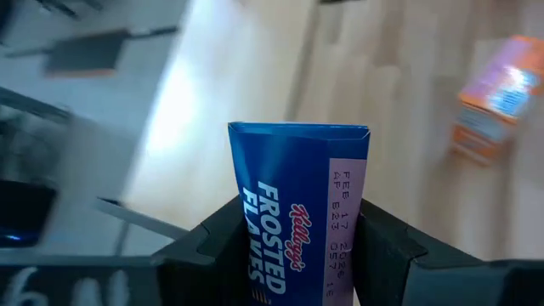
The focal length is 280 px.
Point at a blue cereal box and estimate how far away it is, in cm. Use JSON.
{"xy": [289, 204], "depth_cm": 7.4}
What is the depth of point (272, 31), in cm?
50.8
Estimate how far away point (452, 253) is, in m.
0.061
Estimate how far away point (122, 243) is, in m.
1.750
